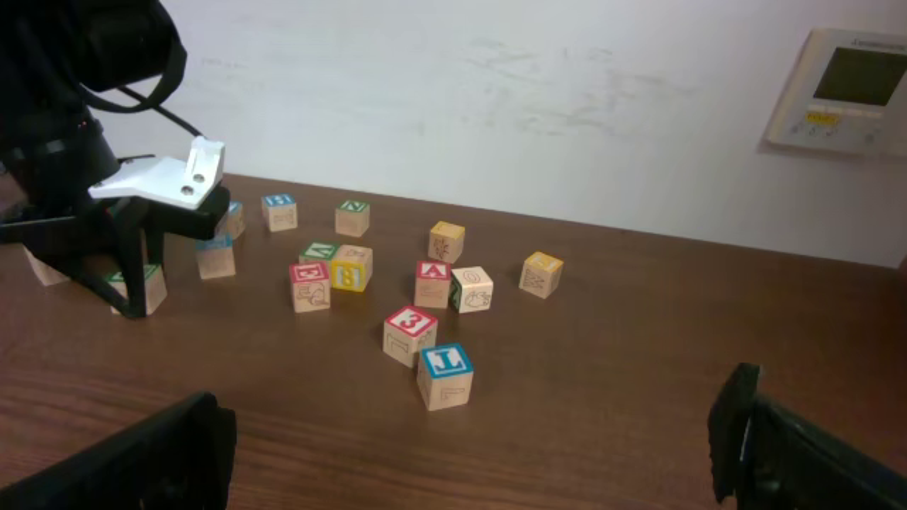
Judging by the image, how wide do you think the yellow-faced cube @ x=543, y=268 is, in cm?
3.8 cm or so.

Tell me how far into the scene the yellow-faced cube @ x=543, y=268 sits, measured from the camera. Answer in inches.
I'd say 17.5 in.

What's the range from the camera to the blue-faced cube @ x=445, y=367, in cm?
I'd estimate 31.0 cm.

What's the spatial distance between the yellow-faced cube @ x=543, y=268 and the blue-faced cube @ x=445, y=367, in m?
0.176 m or so.

